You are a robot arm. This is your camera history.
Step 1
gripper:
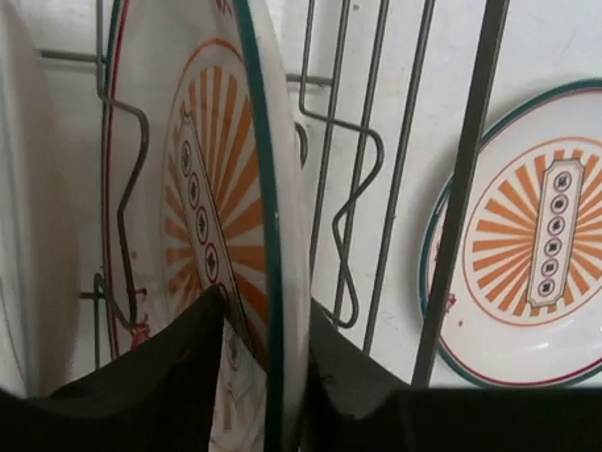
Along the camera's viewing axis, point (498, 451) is 31 mm out.
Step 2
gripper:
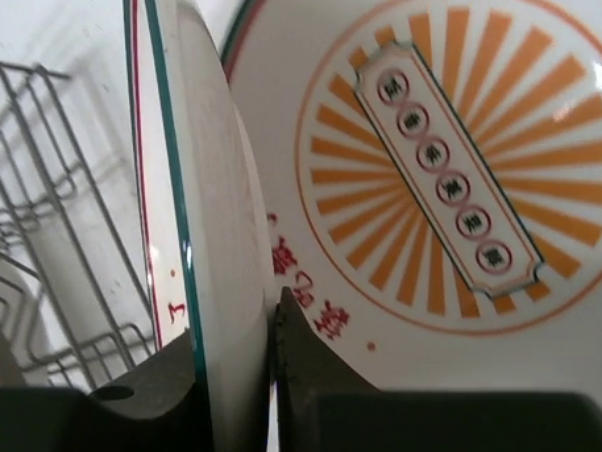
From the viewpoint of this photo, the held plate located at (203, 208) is 91 mm away.
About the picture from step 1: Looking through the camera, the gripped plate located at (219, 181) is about 138 mm away.
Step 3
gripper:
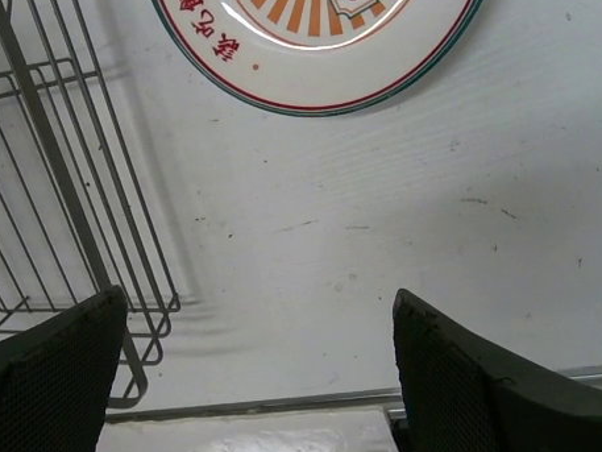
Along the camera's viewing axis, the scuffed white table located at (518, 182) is 323 mm out.
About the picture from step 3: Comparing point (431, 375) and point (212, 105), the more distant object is point (212, 105).
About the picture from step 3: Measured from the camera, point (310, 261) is 390 mm away.
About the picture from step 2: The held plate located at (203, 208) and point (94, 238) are 282 mm apart.
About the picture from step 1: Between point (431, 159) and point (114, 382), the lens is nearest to point (114, 382).
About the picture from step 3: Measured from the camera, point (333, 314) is 405 mm away.
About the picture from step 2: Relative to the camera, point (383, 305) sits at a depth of 215 mm.
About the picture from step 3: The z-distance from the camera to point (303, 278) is 398 mm.
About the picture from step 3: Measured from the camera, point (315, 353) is 426 mm away.
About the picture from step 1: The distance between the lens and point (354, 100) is 274 mm.
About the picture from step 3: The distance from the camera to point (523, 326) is 362 mm.
